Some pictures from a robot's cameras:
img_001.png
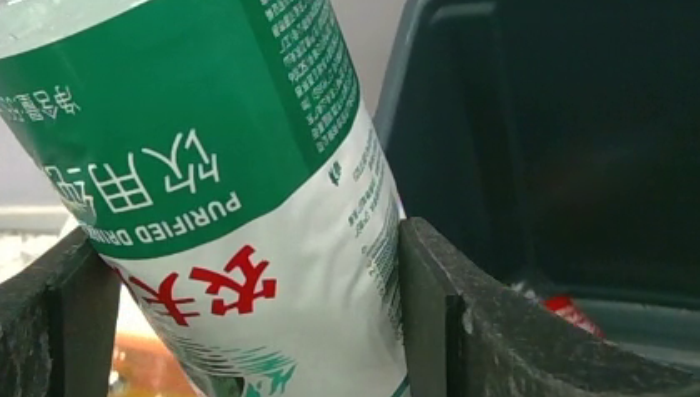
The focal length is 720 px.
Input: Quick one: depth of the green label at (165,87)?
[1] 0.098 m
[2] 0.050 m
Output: [1] 0.098 m
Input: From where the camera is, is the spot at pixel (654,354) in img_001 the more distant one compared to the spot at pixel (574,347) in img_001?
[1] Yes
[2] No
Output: [1] Yes
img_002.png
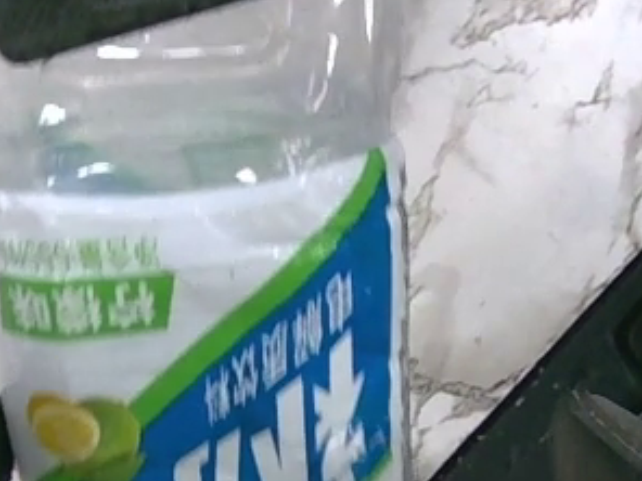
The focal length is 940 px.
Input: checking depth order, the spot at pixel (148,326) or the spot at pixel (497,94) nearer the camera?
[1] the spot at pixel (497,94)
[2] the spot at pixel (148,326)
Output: [2] the spot at pixel (148,326)
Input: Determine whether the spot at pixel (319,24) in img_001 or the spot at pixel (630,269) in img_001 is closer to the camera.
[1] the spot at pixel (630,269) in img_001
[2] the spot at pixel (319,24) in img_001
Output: [2] the spot at pixel (319,24) in img_001
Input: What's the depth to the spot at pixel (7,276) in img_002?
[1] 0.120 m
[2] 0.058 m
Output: [1] 0.120 m
